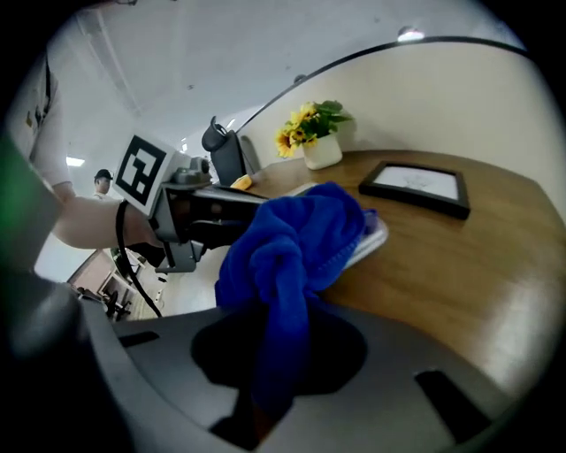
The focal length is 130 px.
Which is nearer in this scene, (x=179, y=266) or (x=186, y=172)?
(x=186, y=172)

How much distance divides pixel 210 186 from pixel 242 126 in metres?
0.798

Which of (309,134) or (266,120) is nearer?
(309,134)

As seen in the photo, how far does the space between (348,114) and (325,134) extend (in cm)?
11.7

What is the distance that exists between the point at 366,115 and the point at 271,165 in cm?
47.5

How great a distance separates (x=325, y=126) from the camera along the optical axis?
28.1 cm

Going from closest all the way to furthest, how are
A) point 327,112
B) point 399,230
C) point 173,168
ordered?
point 173,168, point 399,230, point 327,112

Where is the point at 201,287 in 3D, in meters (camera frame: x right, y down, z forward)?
(-0.129, 0.091, 0.180)

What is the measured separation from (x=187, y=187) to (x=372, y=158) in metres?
0.377

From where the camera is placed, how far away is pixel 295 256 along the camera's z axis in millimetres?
96

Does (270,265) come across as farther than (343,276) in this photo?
No

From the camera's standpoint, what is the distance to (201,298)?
0.530ft

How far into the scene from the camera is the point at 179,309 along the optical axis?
161mm

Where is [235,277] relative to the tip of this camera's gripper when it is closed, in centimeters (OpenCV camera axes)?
(-3.0, -1.5, -0.9)

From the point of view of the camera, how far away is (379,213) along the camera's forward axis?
149mm

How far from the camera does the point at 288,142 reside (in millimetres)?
327

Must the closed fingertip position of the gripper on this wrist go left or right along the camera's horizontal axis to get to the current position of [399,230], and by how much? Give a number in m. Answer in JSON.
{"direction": "right", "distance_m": 0.134}

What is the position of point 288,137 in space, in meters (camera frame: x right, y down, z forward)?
(0.013, -0.240, 0.311)

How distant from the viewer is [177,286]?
0.681ft

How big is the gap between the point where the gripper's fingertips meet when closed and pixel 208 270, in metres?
0.156

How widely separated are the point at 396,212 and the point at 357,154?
282 millimetres

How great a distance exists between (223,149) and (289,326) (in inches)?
40.68

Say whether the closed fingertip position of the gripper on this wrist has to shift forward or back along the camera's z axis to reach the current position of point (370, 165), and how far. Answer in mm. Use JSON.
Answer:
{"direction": "forward", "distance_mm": 145}

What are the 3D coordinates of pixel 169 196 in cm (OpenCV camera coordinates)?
(-10.2, -2.9, 9.6)

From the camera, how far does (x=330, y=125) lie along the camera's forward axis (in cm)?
27.8

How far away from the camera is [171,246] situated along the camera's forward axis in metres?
0.127

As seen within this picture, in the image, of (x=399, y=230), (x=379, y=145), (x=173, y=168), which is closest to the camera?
(x=173, y=168)
